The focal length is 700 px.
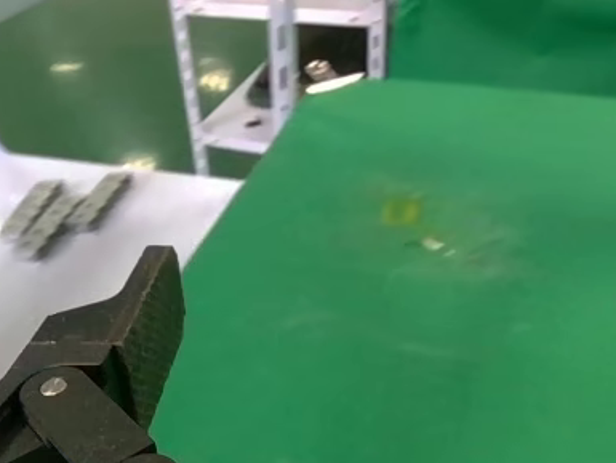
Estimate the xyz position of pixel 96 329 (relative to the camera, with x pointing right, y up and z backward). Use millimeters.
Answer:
(-38, -17, -128)

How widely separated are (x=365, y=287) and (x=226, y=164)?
1.56m

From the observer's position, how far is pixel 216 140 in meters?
1.64

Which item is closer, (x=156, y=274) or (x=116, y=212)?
(x=156, y=274)

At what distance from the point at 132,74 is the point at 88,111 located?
0.31 meters

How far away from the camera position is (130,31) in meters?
3.10

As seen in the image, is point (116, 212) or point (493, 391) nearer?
point (493, 391)

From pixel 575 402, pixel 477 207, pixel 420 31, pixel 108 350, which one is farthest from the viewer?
pixel 420 31

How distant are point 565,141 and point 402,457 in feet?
1.41

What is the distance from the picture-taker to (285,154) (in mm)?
703

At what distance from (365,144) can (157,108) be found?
1918 millimetres

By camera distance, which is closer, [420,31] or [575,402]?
[575,402]

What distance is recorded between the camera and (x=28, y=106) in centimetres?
256.0

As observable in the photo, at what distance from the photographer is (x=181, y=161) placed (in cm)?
223.1

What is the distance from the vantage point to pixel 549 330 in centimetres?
50.0

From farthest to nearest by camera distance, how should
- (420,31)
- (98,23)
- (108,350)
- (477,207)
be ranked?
(98,23) → (420,31) → (477,207) → (108,350)

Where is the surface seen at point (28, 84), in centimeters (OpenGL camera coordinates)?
(-106.0, 56.2, -270.2)

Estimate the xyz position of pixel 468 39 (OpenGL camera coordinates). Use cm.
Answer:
(32.0, 38.3, -136.2)

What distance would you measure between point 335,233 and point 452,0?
2.916 ft

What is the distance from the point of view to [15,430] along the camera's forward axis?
0.357 feet

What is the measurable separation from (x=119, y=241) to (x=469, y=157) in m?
0.39

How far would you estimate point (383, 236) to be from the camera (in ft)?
1.96

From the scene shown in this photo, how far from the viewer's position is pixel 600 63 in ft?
4.28
